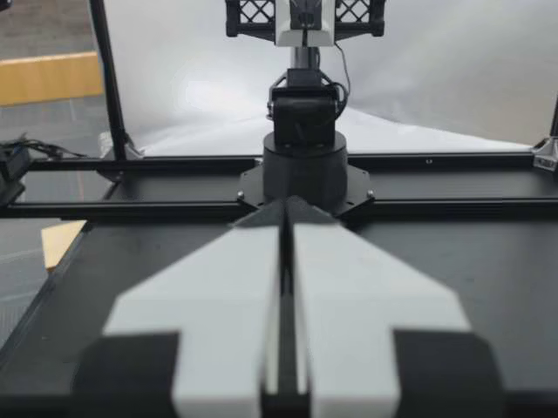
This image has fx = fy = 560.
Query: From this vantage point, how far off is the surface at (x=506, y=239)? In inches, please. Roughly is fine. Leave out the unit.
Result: 28
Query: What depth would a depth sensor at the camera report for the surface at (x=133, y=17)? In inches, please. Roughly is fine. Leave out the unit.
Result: 39
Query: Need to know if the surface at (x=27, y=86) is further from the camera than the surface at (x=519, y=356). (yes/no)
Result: yes
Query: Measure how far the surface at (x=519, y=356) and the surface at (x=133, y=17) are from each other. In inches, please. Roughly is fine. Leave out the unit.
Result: 33
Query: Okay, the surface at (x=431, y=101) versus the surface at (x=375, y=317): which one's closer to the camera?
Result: surface at (x=375, y=317)
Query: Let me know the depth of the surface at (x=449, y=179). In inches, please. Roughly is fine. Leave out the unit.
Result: 35
